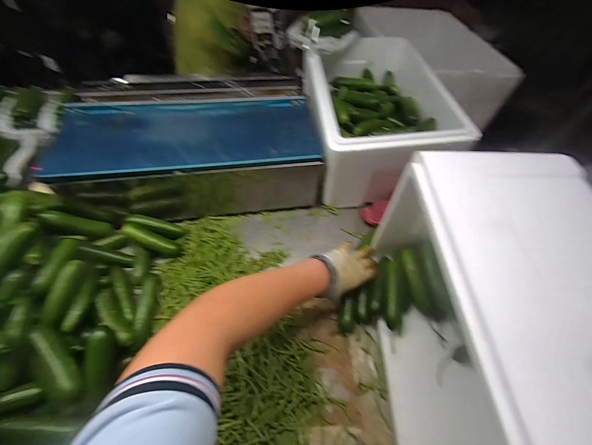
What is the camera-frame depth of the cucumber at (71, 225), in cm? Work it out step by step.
Edges: (37, 216), (112, 234)
True span across the line of sight ≈ 14.9 cm
Span in the image = sqrt((112 - 37)^2 + (234 - 216)^2) = 77 px
Focal length ≈ 260 px
Distance = focal length * true span / span in the image = 260 * 14.9 / 77 = 50.3 cm
